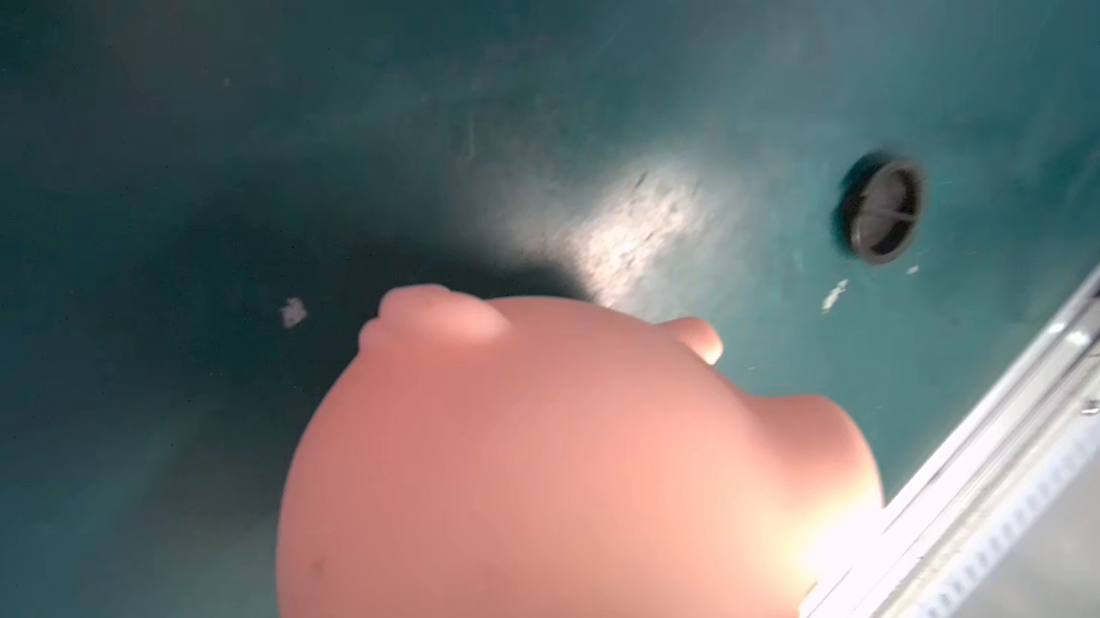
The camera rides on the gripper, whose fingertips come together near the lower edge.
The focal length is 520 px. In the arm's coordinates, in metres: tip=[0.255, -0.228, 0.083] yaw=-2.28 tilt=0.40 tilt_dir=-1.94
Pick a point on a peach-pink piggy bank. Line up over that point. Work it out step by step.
Peach-pink piggy bank: pixel (561, 523)
Spot straight below the gripper: (537, 614)
Offset right in the image ≈ 0.000 m
Offset up in the image ≈ 0.028 m
Image right, in the arm's axes = (cos(yaw), sin(yaw)) = (cos(-2.28), sin(-2.28)) = (-0.651, -0.759)
Image up, in the arm's axes = (-sin(yaw), cos(yaw)) = (0.759, -0.651)
Move = offset right * image right + offset up * image up = 0.000 * (-0.651, -0.759) + 0.028 * (0.759, -0.651) = (0.021, -0.018) m
Goal = tip + move = (0.255, -0.228) + (0.021, -0.018) = (0.276, -0.246) m
Distance to move = sqrt(0.021^2 + (-0.018)^2) = 0.028 m
Already lined up (within 0.02 m)? 0.028 >= 0.02, so no
